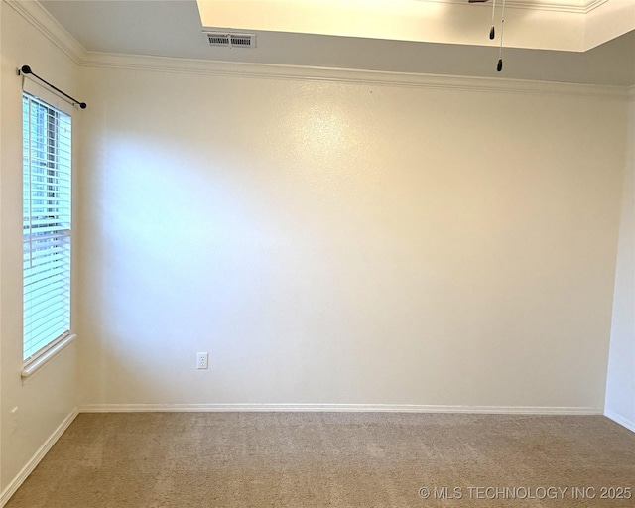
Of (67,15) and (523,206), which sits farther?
(523,206)

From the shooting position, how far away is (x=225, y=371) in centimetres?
331

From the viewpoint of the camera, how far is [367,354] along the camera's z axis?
339 cm

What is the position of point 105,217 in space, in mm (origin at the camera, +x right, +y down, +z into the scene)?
(-1396, -239, 3123)

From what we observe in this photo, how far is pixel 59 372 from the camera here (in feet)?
9.37

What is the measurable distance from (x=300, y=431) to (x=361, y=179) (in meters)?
1.73

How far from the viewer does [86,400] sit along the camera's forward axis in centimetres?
321

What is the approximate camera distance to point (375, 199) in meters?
3.29

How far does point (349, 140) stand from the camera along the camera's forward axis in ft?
10.6

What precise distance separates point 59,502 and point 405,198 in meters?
2.64

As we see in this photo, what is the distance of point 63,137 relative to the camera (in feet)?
9.34

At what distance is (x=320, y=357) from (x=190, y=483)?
1.22 meters

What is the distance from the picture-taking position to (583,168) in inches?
134

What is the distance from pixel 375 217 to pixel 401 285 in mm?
514

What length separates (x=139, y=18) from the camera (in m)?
2.46

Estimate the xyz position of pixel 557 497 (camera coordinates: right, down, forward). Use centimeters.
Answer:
(125, 127, 247)

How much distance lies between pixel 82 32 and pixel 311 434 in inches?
108

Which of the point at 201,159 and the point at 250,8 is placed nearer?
the point at 250,8

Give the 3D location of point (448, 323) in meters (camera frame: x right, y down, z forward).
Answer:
(0.95, 0.50, 3.42)

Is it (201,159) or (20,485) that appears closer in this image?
(20,485)

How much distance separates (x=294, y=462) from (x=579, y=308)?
236cm
